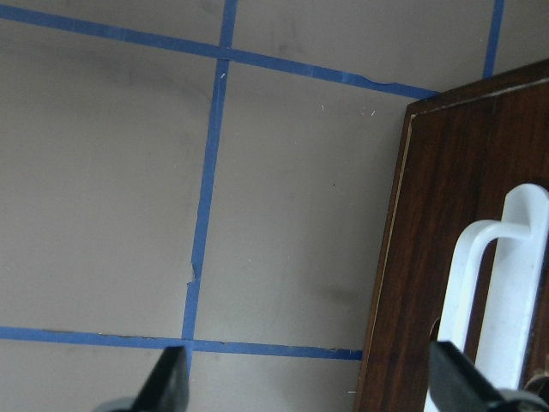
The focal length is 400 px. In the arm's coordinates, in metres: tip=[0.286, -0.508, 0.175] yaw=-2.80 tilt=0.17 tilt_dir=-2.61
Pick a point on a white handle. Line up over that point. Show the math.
White handle: at (521, 231)
Spot straight below the gripper: (255, 261)
Gap right in the picture ≈ 0.114 m
Gap up in the picture ≈ 0.042 m
Picture right, in the arm's axes = (cos(yaw), sin(yaw)) = (cos(-2.80), sin(-2.80)) = (-0.942, -0.335)
Picture up, in the arm's axes = (-sin(yaw), cos(yaw)) = (0.335, -0.942)
Move = gap right * picture right + gap up * picture up = 0.114 * (-0.942, -0.335) + 0.042 * (0.335, -0.942) = (-0.093, -0.078) m
Goal = tip + move = (0.286, -0.508) + (-0.093, -0.078) = (0.193, -0.586) m
Distance to move = sqrt((-0.093)^2 + (-0.078)^2) = 0.121 m
Lined up already (within 0.02 m)? 0.121 >= 0.02, so no
